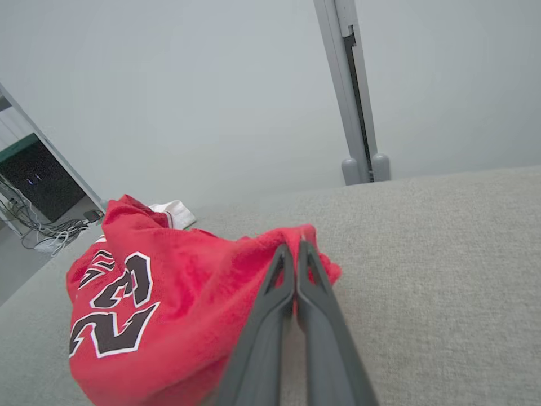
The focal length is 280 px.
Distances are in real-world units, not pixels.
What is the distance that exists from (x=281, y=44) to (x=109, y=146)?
619 millimetres

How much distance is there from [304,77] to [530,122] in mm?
433

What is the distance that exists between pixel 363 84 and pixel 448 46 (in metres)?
0.15

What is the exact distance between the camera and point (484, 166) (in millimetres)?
543

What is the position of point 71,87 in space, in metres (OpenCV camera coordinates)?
(-0.531, -0.309, 0.755)

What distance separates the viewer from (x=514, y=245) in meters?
0.20

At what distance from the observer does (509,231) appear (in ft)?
0.68

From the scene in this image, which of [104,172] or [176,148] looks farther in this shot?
[104,172]

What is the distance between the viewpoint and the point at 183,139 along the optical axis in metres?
0.77

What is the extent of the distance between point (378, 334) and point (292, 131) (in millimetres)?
538

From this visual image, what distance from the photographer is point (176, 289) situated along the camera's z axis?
19.6 centimetres

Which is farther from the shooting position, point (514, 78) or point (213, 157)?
point (213, 157)

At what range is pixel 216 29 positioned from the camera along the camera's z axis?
0.56m

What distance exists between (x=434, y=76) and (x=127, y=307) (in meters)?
0.57

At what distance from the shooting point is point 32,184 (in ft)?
5.16

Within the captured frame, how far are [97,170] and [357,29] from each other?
889 mm

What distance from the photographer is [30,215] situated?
1.56 m

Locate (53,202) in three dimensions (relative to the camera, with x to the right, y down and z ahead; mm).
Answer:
(-1276, -1, 1674)

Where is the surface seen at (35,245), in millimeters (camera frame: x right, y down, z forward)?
(-1280, 232, 1546)

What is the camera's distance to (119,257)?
0.24 m

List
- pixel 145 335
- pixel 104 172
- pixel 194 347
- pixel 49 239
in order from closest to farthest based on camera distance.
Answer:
1. pixel 194 347
2. pixel 145 335
3. pixel 104 172
4. pixel 49 239

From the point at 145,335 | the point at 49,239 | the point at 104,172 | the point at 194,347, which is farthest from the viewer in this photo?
the point at 49,239
